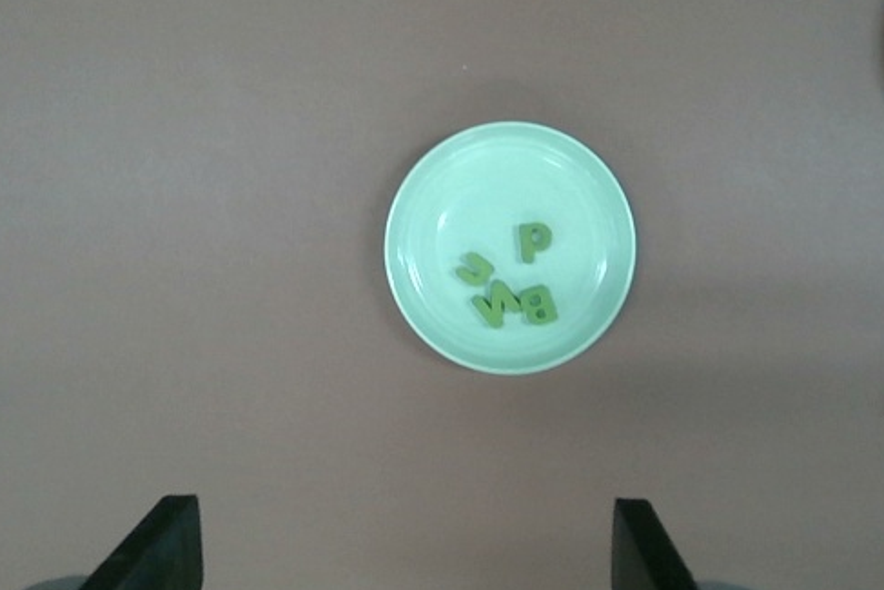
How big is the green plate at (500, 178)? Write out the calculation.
Real span: about 20.0 cm
Edges: (510, 122), (510, 373)
Apparent span = 373 - 122 = 251 px
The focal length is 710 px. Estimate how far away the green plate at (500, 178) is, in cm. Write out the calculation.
Depth = focal length * real span / apparent span = 710 * 20.0 / 251 = 56.6 cm
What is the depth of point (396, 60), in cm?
56.9
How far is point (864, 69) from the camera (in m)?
0.58
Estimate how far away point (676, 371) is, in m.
0.60
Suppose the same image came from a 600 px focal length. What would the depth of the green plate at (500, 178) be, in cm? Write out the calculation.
Depth = focal length * real span / apparent span = 600 * 20.0 / 251 = 47.8 cm
